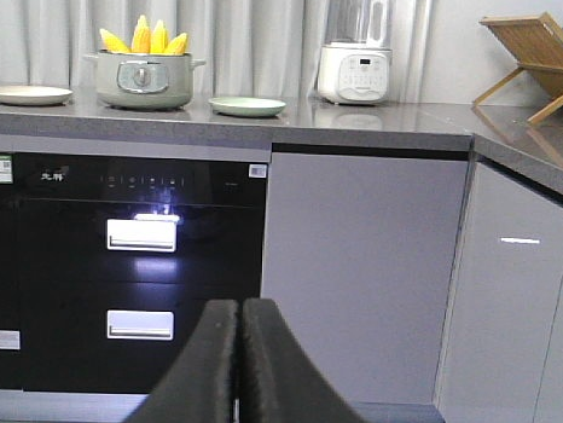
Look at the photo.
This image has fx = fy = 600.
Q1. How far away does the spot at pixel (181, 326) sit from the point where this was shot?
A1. 1.51 m

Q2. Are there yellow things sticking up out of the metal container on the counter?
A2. Yes, several yellow things stick up out of it.

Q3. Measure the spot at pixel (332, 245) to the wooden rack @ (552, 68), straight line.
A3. 0.82 m

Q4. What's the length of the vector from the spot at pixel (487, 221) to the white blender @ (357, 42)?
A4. 0.74 m

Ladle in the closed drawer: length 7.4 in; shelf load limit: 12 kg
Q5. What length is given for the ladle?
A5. 7.4 in

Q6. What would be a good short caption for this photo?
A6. A simulated kitchen counter with cookware and an appliance on top, seen from a gripper's camera.

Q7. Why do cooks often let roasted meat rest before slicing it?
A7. Resting helps the meat hold on to more of its juices when it is cut.

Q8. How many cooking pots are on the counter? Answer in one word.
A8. One

